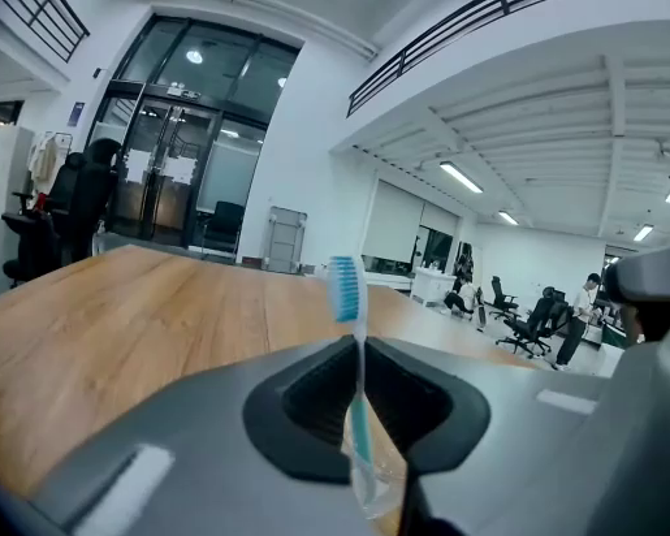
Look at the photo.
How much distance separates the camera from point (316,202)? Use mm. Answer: 3602 millimeters.
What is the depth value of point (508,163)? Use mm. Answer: 2089 millimeters.
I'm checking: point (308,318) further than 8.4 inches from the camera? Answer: Yes.
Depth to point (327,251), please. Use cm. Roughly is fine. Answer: 396 centimeters.
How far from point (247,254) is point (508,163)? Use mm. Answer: 4632 millimeters.
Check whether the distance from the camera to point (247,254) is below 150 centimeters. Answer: No.
